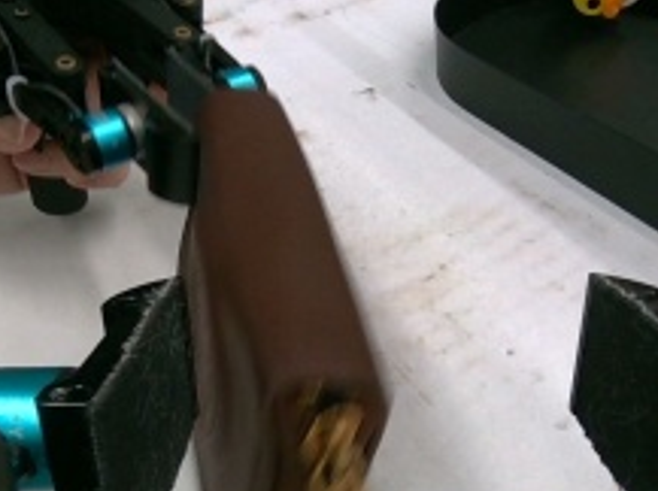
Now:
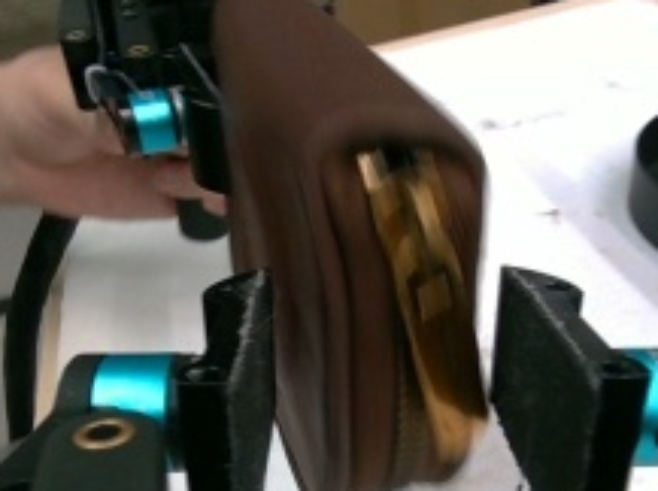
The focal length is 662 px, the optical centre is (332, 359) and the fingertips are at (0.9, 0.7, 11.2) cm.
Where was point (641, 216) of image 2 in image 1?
[449, 82]
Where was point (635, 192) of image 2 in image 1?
[442, 61]
